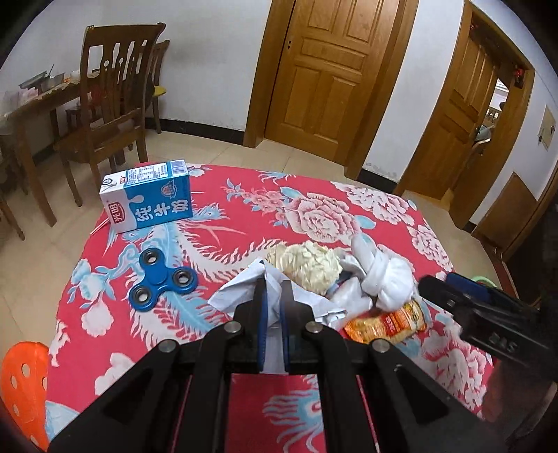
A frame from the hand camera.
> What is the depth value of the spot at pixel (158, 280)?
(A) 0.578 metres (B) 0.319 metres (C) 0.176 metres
(C) 0.176 metres
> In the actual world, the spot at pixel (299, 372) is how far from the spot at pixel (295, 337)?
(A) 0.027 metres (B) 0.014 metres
(B) 0.014 metres
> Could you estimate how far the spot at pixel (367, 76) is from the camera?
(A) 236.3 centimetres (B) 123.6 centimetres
(B) 123.6 centimetres
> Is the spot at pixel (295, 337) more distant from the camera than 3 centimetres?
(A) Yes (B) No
(A) Yes
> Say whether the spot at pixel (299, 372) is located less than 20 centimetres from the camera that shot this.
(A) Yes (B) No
(A) Yes
